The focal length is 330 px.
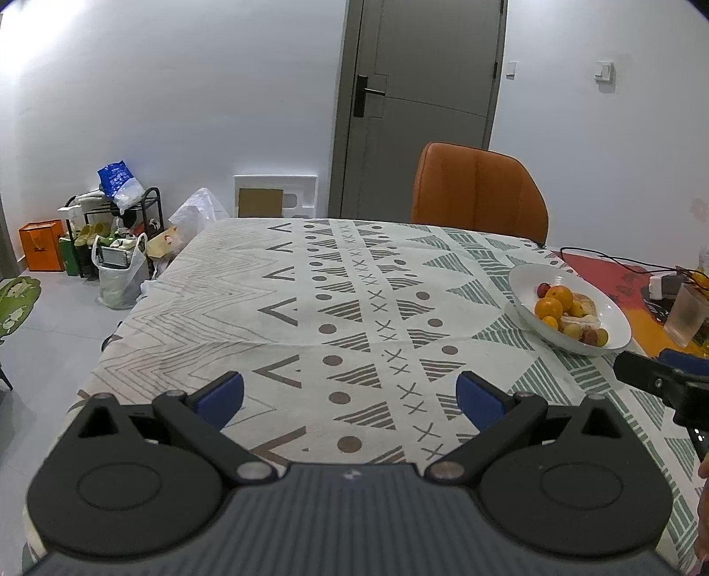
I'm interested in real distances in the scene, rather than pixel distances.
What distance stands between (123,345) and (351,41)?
1723 millimetres

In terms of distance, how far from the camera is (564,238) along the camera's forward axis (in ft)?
3.769

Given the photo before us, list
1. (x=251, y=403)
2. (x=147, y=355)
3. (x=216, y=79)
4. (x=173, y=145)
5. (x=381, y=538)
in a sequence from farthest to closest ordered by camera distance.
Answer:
(x=173, y=145)
(x=216, y=79)
(x=147, y=355)
(x=251, y=403)
(x=381, y=538)

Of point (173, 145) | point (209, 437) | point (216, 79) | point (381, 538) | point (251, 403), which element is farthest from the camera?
point (173, 145)

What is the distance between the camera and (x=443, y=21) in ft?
4.164

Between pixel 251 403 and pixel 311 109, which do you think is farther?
pixel 311 109

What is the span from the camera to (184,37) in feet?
3.825

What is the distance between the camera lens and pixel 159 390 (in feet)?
0.804

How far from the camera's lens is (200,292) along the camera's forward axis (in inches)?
14.70

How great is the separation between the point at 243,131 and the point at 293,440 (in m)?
1.708

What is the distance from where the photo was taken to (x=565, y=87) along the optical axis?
3.192ft

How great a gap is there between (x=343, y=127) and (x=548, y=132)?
1034 mm

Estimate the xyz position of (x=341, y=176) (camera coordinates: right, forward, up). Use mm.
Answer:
(-55, 1725, 652)

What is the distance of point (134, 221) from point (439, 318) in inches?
72.57

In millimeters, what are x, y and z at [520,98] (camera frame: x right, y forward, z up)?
(869, 1312, 1019)

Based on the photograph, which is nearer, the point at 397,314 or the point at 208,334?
the point at 208,334

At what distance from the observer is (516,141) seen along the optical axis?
4.632 feet

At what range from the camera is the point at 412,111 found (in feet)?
5.118

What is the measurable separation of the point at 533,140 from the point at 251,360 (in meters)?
1.590

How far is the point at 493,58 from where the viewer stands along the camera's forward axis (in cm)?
139.1

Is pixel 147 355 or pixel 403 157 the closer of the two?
pixel 147 355

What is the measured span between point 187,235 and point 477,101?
176.0cm

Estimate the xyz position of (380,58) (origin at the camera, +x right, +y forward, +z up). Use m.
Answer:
(0.150, 1.386, 1.232)
